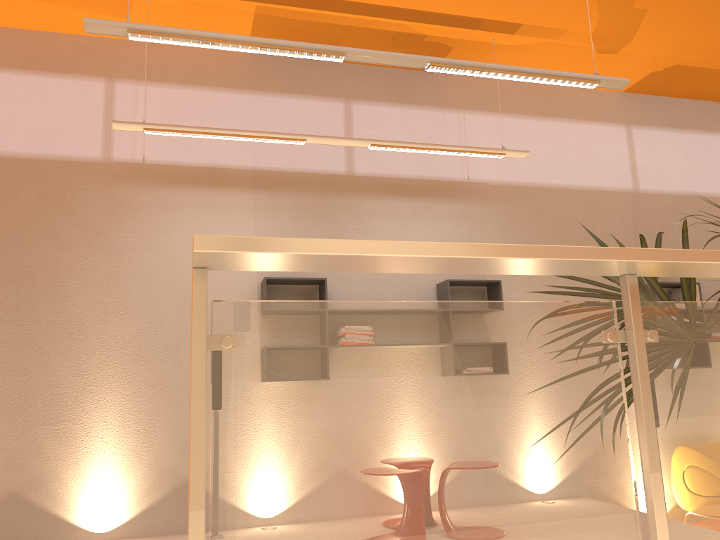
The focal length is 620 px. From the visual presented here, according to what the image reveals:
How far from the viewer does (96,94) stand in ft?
16.2

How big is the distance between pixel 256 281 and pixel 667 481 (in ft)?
12.7

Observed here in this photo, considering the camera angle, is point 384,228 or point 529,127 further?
point 529,127

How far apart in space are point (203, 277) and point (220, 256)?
113 millimetres

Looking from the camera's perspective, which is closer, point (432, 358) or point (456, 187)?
point (432, 358)

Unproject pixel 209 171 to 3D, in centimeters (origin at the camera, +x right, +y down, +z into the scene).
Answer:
(-122, -80, 506)

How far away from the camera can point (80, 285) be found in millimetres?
4643

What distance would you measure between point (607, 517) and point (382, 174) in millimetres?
4313

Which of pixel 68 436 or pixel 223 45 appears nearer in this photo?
pixel 223 45

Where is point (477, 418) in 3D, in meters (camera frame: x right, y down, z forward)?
(0.25, 0.32, 1.36)

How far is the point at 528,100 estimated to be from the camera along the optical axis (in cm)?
602

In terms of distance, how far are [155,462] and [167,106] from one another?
2785mm

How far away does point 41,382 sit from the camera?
445 cm

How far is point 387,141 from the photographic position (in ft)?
15.7

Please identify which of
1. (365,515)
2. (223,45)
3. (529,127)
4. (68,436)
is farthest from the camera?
(529,127)

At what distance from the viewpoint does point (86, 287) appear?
465 centimetres

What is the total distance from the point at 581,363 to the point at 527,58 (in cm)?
478

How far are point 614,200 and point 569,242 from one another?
2.31 feet

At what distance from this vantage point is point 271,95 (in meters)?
5.33

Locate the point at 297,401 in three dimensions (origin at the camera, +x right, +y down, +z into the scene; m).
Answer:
(-0.13, 0.27, 1.26)

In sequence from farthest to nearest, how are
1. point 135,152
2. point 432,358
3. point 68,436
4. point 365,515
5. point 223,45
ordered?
point 135,152
point 68,436
point 223,45
point 432,358
point 365,515

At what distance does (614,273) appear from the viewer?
147 cm

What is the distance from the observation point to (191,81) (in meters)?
5.17
